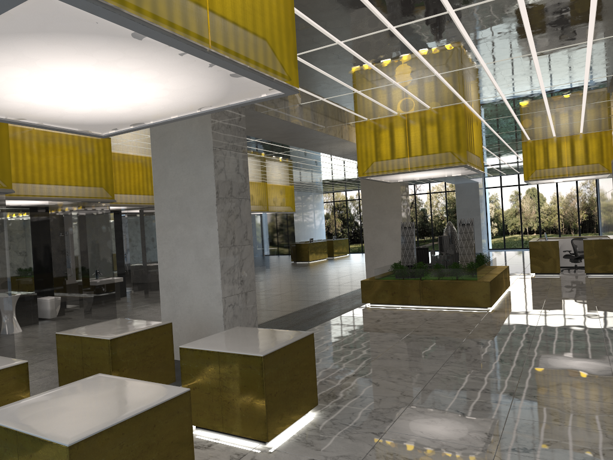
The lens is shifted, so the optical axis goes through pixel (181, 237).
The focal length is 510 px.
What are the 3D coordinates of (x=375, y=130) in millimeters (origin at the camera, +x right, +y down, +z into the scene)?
(6000, -3339, 15876)

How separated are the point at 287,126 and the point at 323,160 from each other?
12.3m

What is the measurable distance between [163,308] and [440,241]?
12.3 metres

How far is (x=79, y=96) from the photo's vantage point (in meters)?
5.29

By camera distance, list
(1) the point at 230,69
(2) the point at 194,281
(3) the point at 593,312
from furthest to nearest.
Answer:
(3) the point at 593,312 → (2) the point at 194,281 → (1) the point at 230,69

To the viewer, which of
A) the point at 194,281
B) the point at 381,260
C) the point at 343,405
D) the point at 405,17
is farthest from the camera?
the point at 381,260

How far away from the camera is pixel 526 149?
22507 mm

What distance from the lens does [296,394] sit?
22.4 ft

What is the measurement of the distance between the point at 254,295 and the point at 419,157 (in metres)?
7.67

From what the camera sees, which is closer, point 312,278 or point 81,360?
point 81,360

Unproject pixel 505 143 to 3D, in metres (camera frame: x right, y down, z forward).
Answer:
(14.65, -4.27, 23.14)

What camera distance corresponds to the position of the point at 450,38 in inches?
360

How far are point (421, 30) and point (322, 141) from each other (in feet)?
24.3

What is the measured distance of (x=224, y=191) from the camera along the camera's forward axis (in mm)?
10422

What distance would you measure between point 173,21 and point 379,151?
533 inches

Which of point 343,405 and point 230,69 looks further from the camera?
point 343,405

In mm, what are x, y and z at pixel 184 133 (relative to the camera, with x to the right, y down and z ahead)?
(56, -2158, 10554)

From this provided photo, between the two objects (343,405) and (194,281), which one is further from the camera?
(194,281)

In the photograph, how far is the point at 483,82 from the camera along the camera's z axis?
12.3 metres

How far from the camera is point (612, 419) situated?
6488 millimetres

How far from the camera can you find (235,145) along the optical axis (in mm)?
10835

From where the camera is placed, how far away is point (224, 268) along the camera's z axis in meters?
10.3

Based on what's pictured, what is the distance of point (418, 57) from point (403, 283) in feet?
25.8
